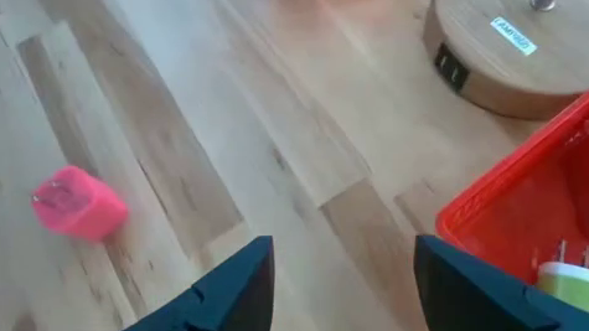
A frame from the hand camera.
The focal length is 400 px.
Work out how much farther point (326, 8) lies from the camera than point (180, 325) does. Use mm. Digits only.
259
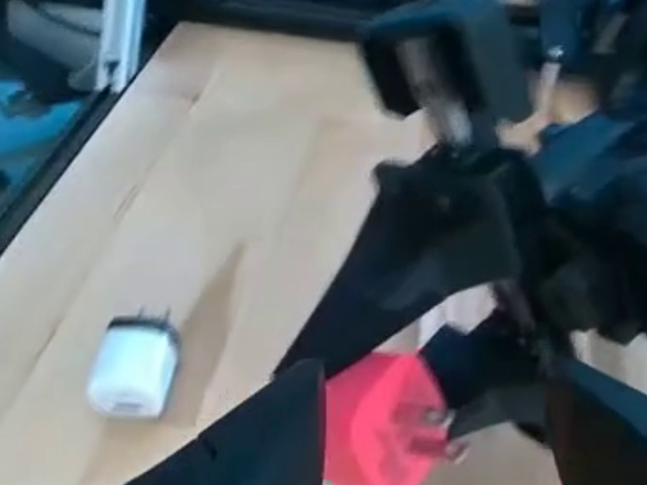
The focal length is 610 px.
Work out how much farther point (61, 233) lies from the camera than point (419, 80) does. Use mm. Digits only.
181
